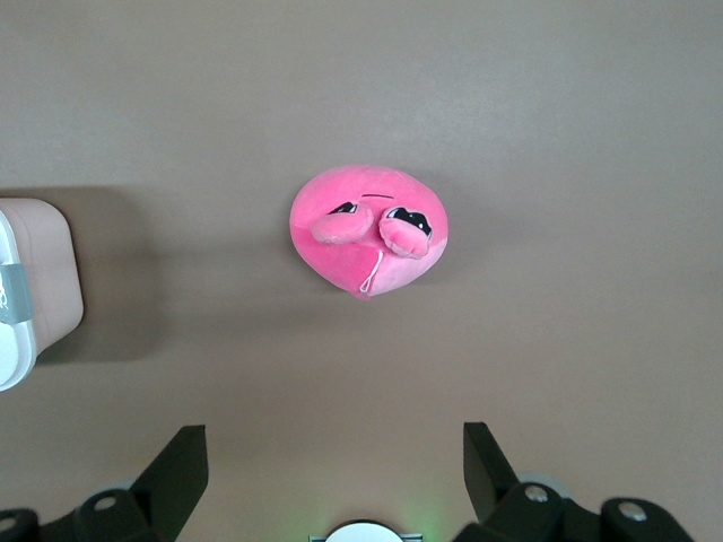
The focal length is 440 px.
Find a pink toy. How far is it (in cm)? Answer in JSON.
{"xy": [367, 223], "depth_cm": 41.4}
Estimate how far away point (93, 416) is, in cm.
67.7
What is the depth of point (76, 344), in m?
0.651
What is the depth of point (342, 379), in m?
0.652
